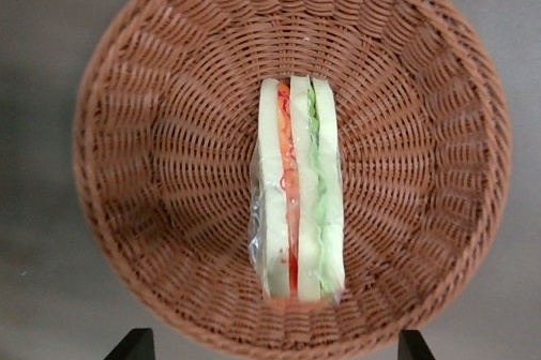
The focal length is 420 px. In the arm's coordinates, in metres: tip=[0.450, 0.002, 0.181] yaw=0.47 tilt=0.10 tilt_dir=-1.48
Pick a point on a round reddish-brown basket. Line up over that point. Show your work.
Round reddish-brown basket: pixel (246, 12)
Going straight down, the gripper lands at: (291, 267)
Error right in the image ~ -0.034 m
Error up in the image ~ 0.147 m
Image right, in the arm's axes = (cos(yaw), sin(yaw)) = (cos(0.47), sin(0.47)) = (0.892, 0.453)
Image up, in the arm's axes = (-sin(yaw), cos(yaw)) = (-0.453, 0.892)
Move = error right * image right + error up * image up = -0.034 * (0.892, 0.453) + 0.147 * (-0.453, 0.892) = (-0.097, 0.116) m
Target = tip + move = (0.450, 0.002) + (-0.097, 0.116) = (0.353, 0.118) m
Length of the move = sqrt((-0.097)**2 + 0.116**2) = 0.151 m
Lined up to begin with (within 0.02 m)? 0.151 >= 0.02, so no
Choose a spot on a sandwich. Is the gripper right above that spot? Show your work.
Sandwich: pixel (299, 261)
Going straight down, the gripper lands at: (291, 267)
Error right in the image ~ 0.004 m
Error up in the image ~ 0.002 m
Image right, in the arm's axes = (cos(yaw), sin(yaw)) = (cos(0.47), sin(0.47)) = (0.892, 0.453)
Image up, in the arm's axes = (-sin(yaw), cos(yaw)) = (-0.453, 0.892)
Move = error right * image right + error up * image up = 0.004 * (0.892, 0.453) + 0.002 * (-0.453, 0.892) = (0.003, 0.004) m
Target = tip + move = (0.450, 0.002) + (0.003, 0.004) = (0.453, 0.006) m
Length of the move = sqrt(0.003**2 + 0.004**2) = 0.005 m
Lined up (within 0.02 m)? 0.005 < 0.02, so yes
